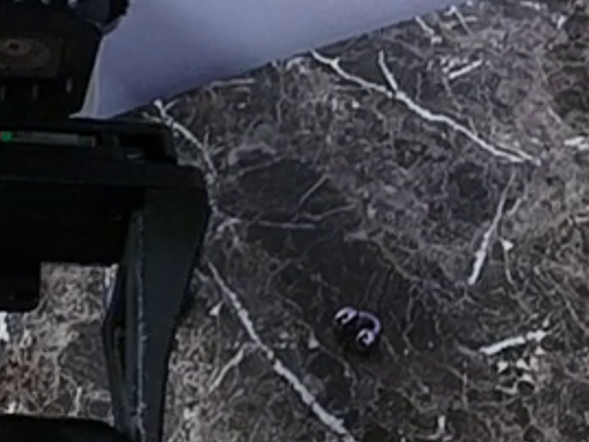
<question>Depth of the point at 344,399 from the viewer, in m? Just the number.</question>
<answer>0.395</answer>
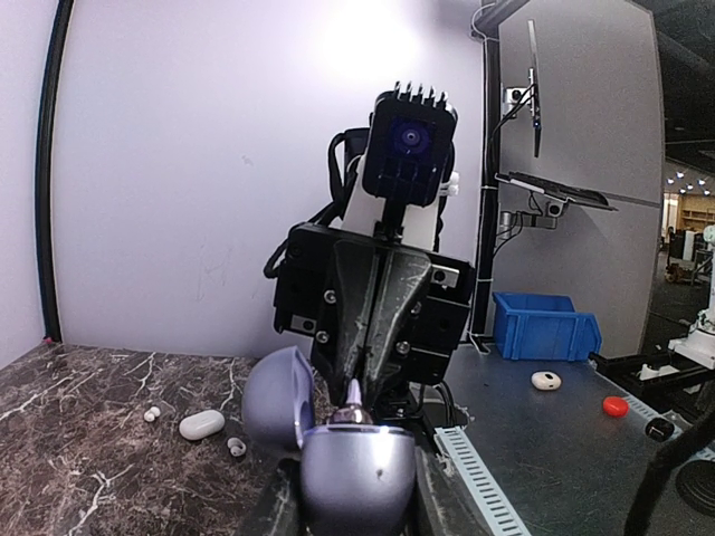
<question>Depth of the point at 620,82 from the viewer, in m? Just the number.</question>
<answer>0.975</answer>
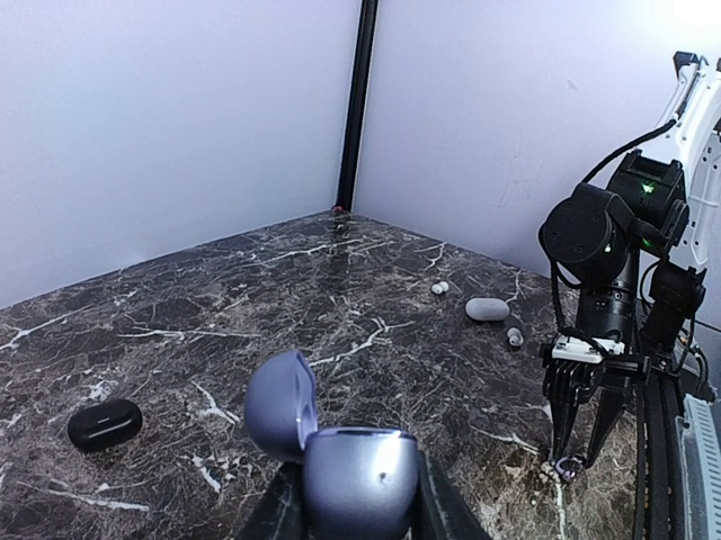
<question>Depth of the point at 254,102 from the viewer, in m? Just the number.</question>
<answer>0.683</answer>
